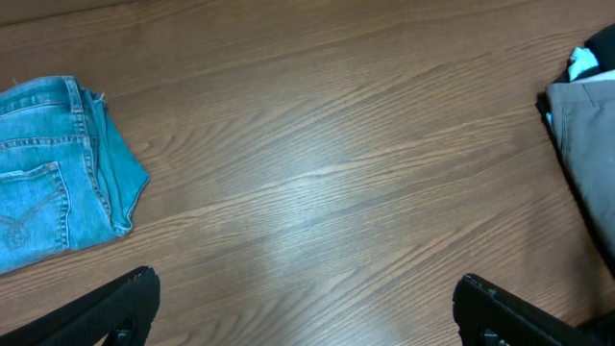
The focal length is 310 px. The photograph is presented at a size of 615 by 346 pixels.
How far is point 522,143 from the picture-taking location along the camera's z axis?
557 millimetres

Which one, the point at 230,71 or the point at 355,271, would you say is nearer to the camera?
the point at 355,271

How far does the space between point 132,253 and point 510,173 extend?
62.3 cm

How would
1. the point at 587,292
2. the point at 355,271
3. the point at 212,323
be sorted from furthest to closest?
1. the point at 587,292
2. the point at 355,271
3. the point at 212,323

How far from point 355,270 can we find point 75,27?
596 mm

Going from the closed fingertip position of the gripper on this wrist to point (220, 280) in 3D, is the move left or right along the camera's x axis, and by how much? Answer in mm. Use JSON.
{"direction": "left", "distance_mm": 125}

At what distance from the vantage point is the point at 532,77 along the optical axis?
593mm

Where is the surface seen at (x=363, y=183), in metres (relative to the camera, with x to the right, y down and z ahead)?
(0.089, 0.015, 0.505)

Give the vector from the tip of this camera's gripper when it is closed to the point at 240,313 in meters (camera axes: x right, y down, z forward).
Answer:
(-0.095, 0.164, 0.345)

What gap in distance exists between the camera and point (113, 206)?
0.423m

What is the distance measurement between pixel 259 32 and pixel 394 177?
0.341 metres

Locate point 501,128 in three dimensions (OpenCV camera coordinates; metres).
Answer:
(0.348, -0.082, 0.559)

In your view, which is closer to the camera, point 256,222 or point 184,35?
point 256,222

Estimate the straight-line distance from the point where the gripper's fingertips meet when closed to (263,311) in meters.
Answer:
0.391

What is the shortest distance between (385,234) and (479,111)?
0.950 feet

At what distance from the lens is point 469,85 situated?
1.876 feet

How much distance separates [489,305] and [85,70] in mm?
610

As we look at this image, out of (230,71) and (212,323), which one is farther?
(230,71)

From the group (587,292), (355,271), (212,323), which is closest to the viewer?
(212,323)

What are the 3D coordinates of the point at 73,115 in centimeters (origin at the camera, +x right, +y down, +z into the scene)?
(-31.5, -7.8, 41.5)

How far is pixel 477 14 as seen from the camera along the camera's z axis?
2.005 feet

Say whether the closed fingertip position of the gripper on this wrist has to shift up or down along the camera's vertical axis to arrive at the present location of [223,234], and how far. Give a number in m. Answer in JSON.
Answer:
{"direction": "down", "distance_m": 0.055}

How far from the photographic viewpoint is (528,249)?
51.3 cm

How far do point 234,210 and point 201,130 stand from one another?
13.8 centimetres

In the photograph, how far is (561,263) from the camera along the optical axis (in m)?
0.514

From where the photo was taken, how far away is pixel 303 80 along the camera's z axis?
0.534m

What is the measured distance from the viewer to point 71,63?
0.492 metres
